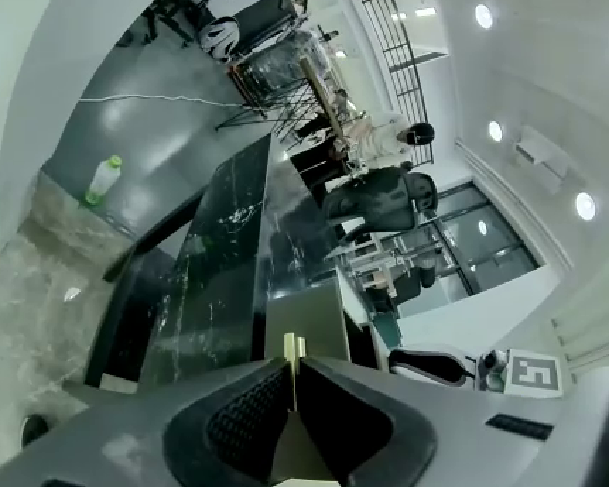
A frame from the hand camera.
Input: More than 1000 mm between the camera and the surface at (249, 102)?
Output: yes
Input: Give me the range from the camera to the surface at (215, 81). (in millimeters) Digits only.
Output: 1590
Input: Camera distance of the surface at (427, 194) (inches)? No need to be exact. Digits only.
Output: 52
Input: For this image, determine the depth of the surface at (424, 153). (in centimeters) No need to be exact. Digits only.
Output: 610
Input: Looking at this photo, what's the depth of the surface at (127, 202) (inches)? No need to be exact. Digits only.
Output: 24
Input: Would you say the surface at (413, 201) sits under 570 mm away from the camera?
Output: no
